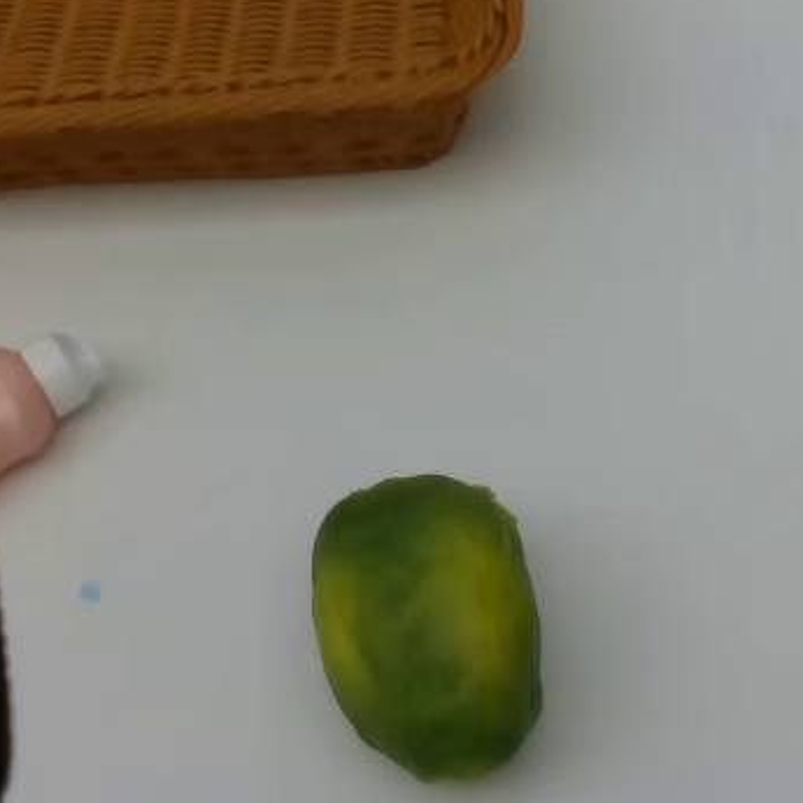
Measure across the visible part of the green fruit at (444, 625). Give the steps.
Physical size ≈ 5.8 cm
Edge pixels: (319, 651), (536, 607)
Size in the image = √((536 - 319)² + (651 - 607)²) = 221 px
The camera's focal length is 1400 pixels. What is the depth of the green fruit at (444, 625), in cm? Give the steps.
Depth = focal length × physical size / size in the image = 1400 × 5.8 / 221 = 36.7 cm
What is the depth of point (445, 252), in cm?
52.6
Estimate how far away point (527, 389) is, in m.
0.48
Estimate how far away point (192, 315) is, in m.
0.52
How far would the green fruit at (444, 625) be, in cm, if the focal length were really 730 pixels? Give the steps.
Depth = focal length × physical size / size in the image = 730 × 5.8 / 221 = 19.2 cm
